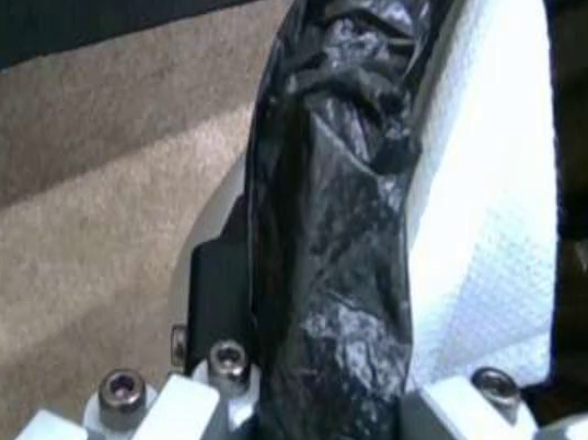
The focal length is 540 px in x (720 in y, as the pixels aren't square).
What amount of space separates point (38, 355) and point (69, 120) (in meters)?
0.176

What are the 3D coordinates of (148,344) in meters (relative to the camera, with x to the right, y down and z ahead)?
(-0.133, 0.085, 0.469)

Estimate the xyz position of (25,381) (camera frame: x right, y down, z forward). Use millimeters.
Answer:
(-214, 97, 395)

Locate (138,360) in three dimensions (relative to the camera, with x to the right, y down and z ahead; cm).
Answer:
(-13.9, 9.4, 45.8)

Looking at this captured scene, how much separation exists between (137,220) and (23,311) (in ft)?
0.422

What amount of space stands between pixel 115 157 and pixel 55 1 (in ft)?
0.860

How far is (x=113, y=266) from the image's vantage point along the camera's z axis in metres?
0.472

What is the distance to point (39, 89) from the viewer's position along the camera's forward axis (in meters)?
0.480

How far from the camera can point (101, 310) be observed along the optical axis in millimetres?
451

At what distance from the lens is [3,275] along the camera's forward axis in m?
0.409

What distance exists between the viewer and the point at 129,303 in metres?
0.470

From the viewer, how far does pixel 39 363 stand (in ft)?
1.332

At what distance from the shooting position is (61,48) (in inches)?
11.00

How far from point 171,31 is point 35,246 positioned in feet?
0.864

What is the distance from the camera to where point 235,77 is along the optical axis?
646 millimetres

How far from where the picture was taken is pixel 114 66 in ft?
1.771

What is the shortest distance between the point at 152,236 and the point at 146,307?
5.6 centimetres
